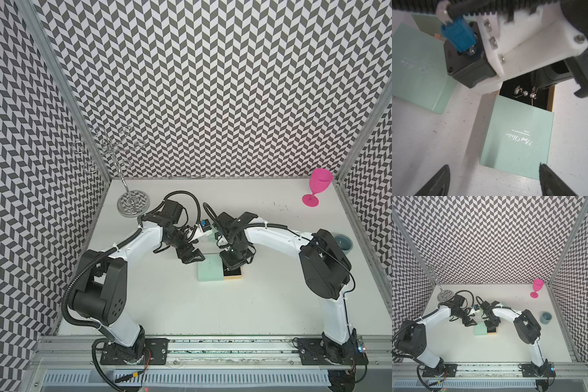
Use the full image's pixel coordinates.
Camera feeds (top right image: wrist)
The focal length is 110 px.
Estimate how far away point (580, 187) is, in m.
0.186
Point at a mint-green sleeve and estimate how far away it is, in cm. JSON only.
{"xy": [517, 135], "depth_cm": 15.3}
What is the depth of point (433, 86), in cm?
13.8
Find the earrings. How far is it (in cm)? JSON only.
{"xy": [519, 89], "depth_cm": 19.0}
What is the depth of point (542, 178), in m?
0.080
